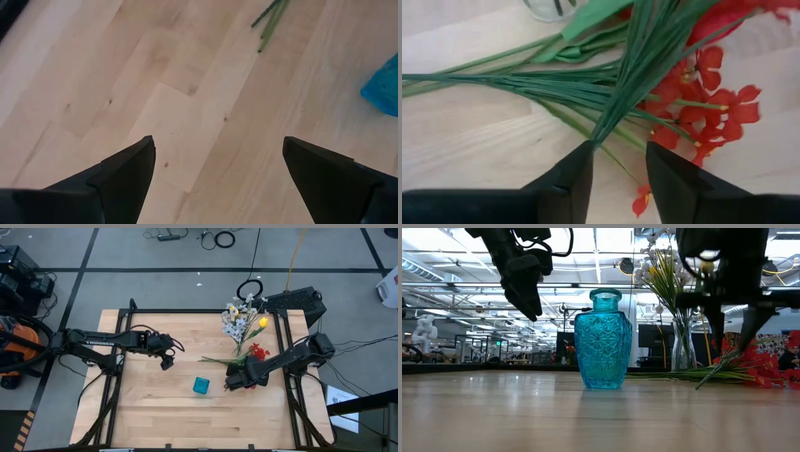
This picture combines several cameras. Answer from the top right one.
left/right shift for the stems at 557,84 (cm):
4.7 left
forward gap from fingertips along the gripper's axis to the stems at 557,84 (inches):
2.8
